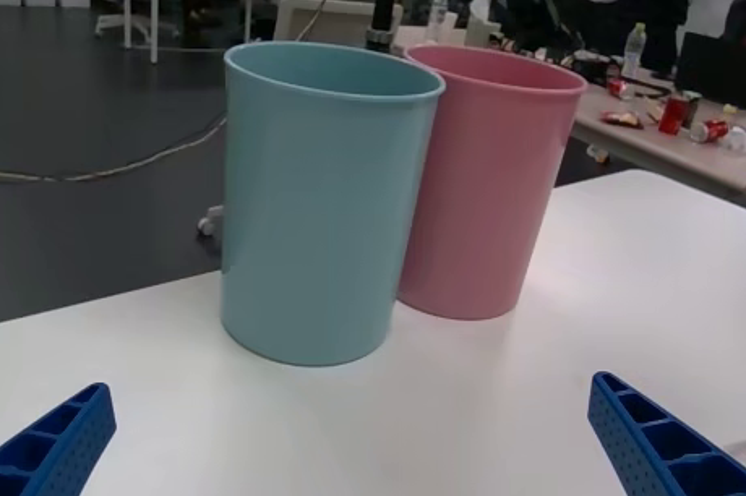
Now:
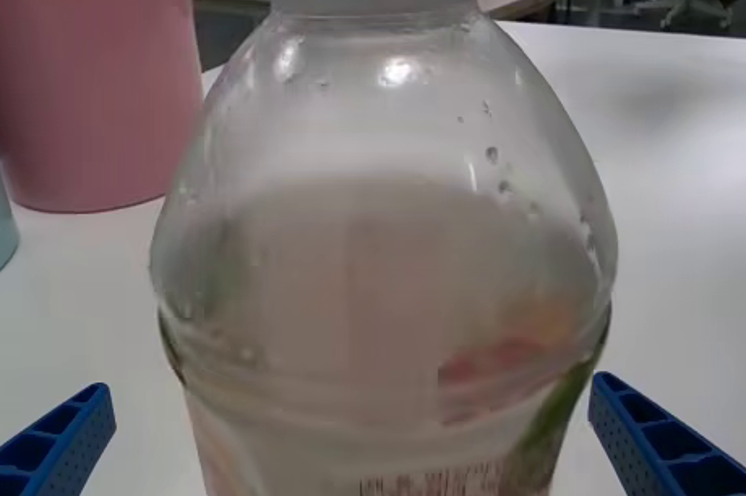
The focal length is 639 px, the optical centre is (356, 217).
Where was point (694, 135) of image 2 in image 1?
out of view
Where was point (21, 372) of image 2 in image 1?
[409, 431]
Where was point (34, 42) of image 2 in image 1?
[454, 204]
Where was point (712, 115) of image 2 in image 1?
out of view
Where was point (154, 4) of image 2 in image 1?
[536, 195]
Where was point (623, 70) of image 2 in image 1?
out of view
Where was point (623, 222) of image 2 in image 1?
out of view
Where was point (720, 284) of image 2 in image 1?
out of view
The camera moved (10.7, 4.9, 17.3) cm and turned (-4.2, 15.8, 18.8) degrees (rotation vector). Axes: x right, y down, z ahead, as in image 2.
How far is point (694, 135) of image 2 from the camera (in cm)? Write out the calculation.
Match in image 1: out of view, so can't triangulate
Estimated depth: about 49.8 cm
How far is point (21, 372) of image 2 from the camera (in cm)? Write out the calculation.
Match in image 1: (409, 431)
Lens distortion: small
Without the rotation = (409, 431) rotated by (4.2, -15.8, -18.8) degrees = (293, 382)
Shift in x = 293 - 21 = 272 px
Pixels from centre = 293 - 356 = -63 px
Depth = (focal length * move right - pixels from centre * move ahead) / shift = (639 * 10.7 - (-63) * 17.3) / 272 = (6837.3 - (-1089.9)) / 272 = 7927.2 / 272 = 29.1 cm
